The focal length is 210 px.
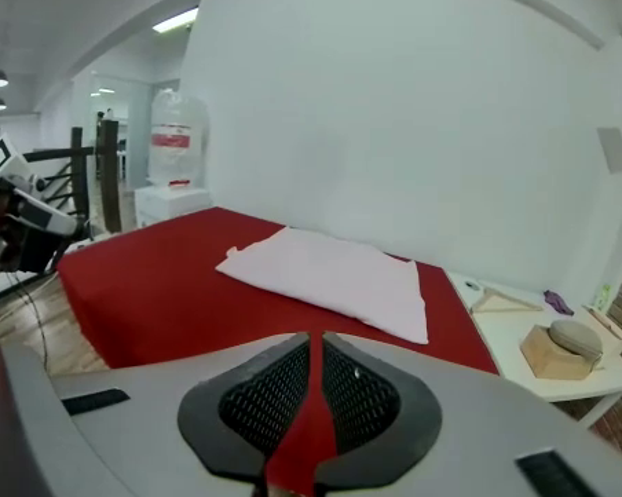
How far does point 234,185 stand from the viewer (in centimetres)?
99.7

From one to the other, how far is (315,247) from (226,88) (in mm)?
908

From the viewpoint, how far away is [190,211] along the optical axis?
0.93 meters

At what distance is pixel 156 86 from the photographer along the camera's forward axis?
249.4 cm

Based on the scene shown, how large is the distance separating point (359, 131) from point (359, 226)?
1.297 feet

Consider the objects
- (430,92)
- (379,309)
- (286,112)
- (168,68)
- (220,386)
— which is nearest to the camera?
(220,386)

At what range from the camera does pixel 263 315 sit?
16.80 inches

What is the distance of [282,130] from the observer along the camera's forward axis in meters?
0.83

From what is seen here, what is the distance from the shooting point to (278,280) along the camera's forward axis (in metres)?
0.55

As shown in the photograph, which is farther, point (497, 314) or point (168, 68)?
point (168, 68)

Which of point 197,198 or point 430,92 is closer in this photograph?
point 430,92

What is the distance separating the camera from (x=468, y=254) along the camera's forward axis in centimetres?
76.8

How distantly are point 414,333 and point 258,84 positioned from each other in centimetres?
112.4

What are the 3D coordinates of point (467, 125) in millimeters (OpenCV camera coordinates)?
(606, -465, 610)

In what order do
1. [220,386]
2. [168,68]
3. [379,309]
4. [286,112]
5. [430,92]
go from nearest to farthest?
1. [220,386]
2. [379,309]
3. [430,92]
4. [286,112]
5. [168,68]

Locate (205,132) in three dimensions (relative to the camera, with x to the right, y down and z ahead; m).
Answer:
(-0.566, -0.609, 0.947)

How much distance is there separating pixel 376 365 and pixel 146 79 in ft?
16.16

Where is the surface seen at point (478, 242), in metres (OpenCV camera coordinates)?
(0.708, -0.013, 0.742)

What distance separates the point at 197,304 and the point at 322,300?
0.933 ft

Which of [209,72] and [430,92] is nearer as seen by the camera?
[430,92]

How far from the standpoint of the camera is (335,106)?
0.74 meters

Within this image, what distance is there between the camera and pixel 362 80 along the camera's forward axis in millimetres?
669

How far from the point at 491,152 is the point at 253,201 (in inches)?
42.41
